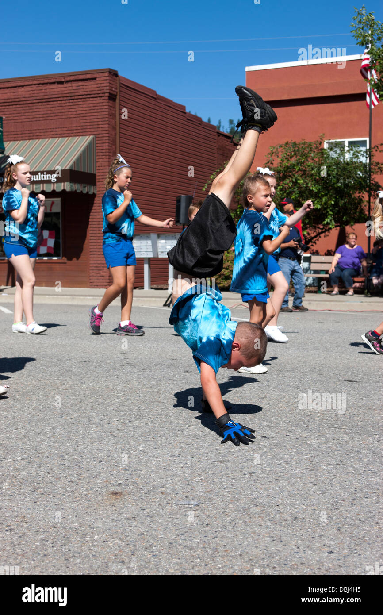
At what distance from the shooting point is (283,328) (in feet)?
31.2

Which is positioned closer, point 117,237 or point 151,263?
point 117,237

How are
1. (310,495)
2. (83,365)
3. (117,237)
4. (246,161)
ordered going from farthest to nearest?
(117,237) > (83,365) > (246,161) > (310,495)

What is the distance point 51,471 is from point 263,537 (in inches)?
50.3

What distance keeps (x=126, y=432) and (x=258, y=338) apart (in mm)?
1019

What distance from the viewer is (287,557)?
2449 millimetres

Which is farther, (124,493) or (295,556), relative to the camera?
(124,493)

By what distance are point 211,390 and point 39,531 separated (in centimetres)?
150

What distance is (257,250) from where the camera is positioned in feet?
19.0

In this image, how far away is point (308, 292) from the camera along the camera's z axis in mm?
16609

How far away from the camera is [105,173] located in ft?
62.5

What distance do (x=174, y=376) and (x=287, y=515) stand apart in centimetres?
308

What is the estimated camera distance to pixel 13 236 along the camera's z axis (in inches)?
321

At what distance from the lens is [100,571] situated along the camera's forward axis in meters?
2.34

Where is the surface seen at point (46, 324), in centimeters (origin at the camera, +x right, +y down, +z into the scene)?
(-221, 25, 989)

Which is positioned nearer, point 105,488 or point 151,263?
point 105,488

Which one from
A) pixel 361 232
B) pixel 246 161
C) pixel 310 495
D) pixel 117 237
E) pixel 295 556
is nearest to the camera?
pixel 295 556

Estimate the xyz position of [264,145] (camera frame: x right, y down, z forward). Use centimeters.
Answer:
(248, -549, 2206)

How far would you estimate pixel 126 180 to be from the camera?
788 cm

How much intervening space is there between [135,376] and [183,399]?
94cm

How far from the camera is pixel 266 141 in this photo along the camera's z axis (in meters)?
21.9

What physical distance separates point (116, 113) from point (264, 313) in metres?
14.9

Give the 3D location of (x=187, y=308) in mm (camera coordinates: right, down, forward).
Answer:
(-27, 7, 4113)
